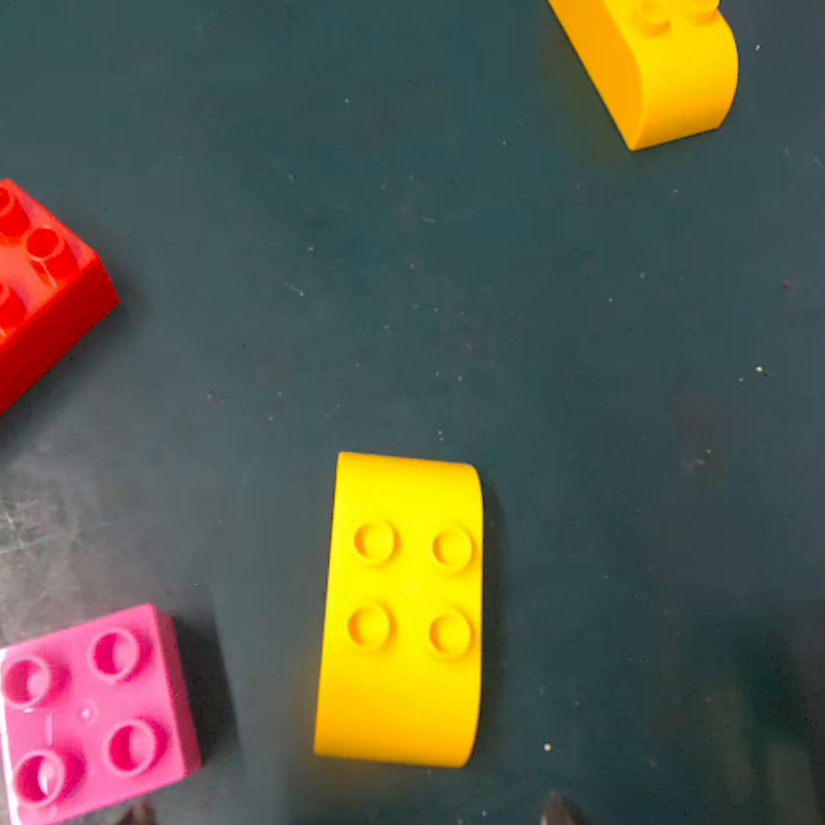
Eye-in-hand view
the yellow rounded brick near (x=400, y=605) grip opening (millimetres): 32
